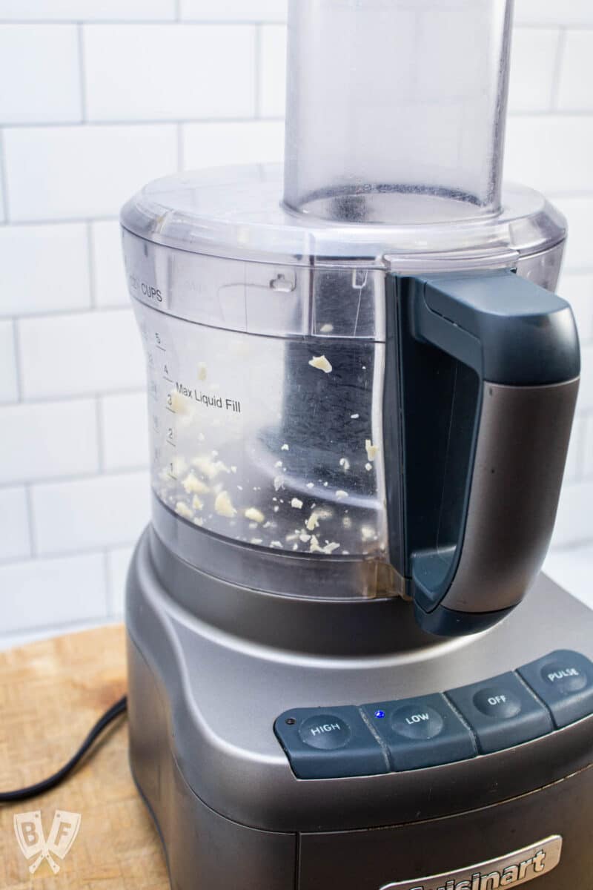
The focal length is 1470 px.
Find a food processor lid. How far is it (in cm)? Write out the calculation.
Pixel: (316, 239)
Opposite edges: (124, 211), (562, 239)
Span in the image = √((562 - 124)² + (239 - 211)²) = 439 px
True span ≈ 17.8 cm
Depth = focal length × true span / span in the image = 1470 × 17.8 / 439 = 59.6 cm
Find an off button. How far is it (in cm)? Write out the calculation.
Pixel: (502, 712)
Opposite edges: (445, 693), (551, 730)
Span in the image = √((551 - 445)² + (730 - 693)²) = 112 px
True span ≈ 4.6 cm
Depth = focal length × true span / span in the image = 1470 × 4.6 / 112 = 60.4 cm
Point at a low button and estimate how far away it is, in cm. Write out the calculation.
Pixel: (420, 731)
Opposite edges: (365, 713), (475, 747)
Span in the image = √((475 - 365)² + (747 - 713)²) = 115 px
True span ≈ 4.7 cm
Depth = focal length × true span / span in the image = 1470 × 4.7 / 115 = 60.1 cm
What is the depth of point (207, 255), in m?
0.594
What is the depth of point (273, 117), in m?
0.861
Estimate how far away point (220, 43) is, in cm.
82.9
